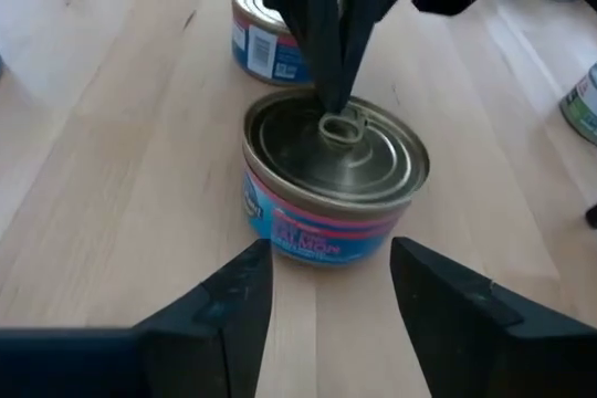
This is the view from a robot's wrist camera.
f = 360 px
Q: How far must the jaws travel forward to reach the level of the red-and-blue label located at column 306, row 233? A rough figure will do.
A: about 0.04m
